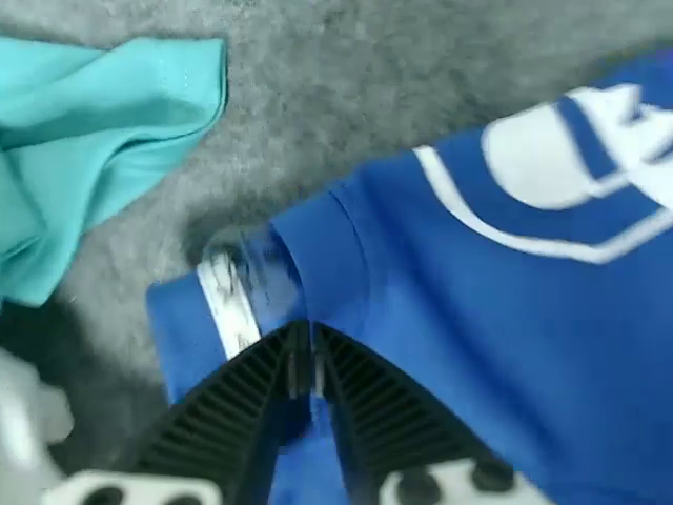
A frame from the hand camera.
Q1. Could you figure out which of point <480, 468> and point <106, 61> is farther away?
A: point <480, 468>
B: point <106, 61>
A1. B

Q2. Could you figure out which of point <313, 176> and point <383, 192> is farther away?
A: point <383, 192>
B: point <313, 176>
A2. B

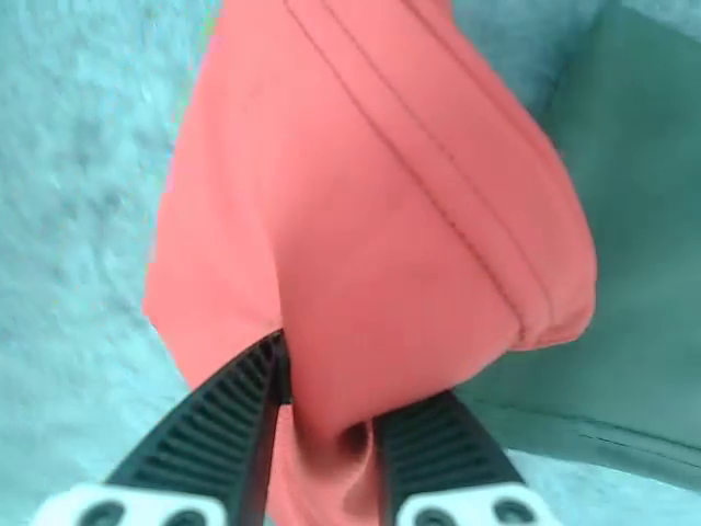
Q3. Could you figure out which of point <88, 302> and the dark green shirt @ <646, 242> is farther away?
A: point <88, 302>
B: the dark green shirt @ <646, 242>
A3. A

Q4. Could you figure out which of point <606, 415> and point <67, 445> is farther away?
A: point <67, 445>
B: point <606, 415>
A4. A

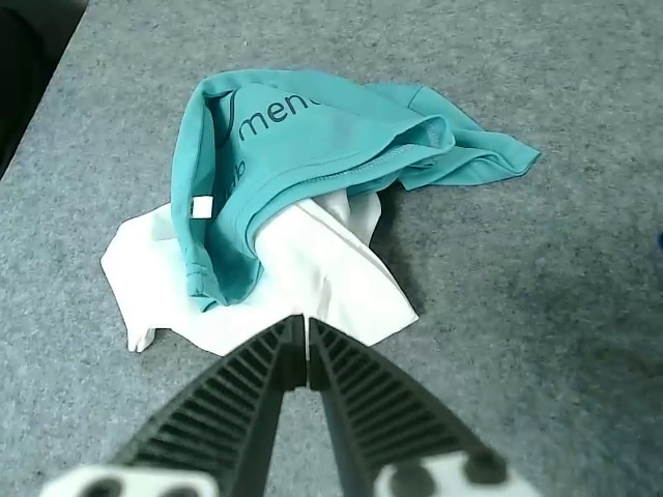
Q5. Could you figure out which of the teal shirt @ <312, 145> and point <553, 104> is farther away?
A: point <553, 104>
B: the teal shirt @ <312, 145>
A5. A

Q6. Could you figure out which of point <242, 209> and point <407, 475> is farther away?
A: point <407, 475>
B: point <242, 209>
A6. B

